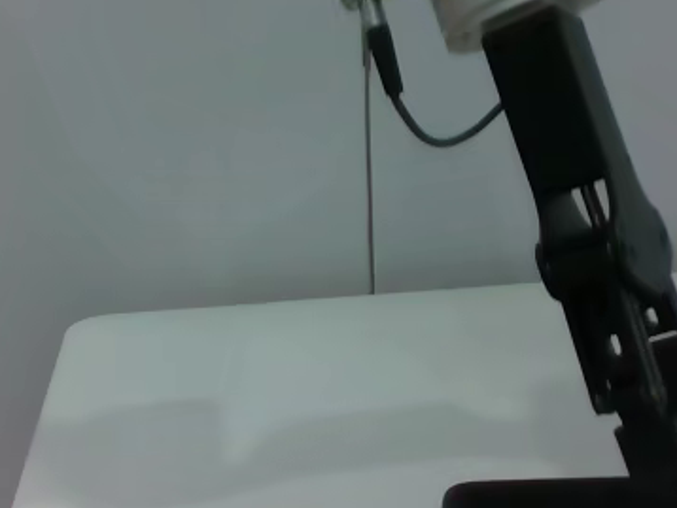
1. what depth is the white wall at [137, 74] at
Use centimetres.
80cm.
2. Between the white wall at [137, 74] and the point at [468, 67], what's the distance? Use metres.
0.24m.
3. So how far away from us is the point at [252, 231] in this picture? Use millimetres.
850mm.
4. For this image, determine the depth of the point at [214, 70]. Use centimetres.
81cm.
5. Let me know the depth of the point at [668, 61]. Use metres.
0.87m.
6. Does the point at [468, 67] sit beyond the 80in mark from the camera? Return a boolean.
False
